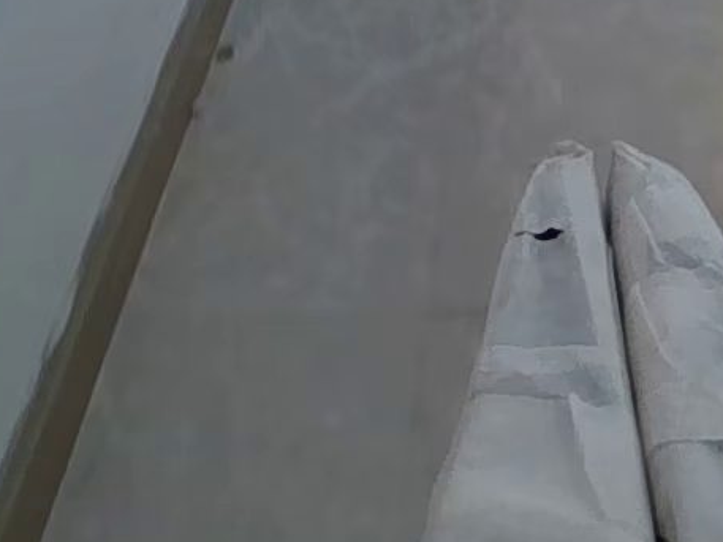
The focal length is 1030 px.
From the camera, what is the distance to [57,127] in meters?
0.876

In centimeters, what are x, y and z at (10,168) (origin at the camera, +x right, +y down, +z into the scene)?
(-25.6, -7.7, 80.8)

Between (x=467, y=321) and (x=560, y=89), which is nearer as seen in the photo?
(x=467, y=321)

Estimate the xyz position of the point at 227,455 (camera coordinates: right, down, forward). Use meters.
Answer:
(-0.106, 0.150, 0.873)

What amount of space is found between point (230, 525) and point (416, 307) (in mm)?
244

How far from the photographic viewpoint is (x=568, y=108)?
105.9 cm

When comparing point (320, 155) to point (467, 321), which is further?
point (320, 155)

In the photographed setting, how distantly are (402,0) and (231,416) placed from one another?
21.76 inches

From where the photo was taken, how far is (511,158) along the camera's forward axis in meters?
1.028

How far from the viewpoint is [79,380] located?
2.993 ft

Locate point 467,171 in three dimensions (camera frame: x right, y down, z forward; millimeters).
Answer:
(106, -99, 1025)

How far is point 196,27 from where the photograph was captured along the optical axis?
1146 mm

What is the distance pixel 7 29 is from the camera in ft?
2.604

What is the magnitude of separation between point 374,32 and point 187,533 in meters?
0.599

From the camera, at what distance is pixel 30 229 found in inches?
33.21

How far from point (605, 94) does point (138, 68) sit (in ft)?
1.534

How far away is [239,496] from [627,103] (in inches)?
21.73

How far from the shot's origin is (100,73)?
3.115 ft

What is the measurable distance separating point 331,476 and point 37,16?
42.5cm

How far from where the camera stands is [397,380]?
0.893m
